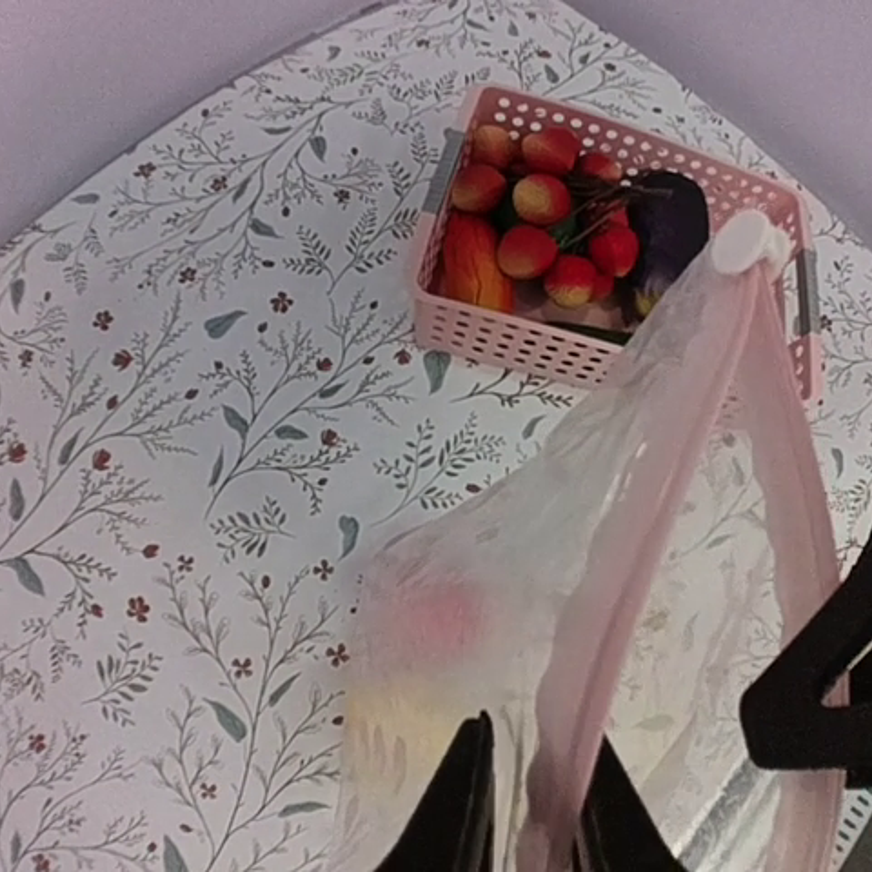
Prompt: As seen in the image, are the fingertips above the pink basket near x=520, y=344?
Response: no

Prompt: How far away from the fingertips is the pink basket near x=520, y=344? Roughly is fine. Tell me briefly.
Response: roughly 13 inches

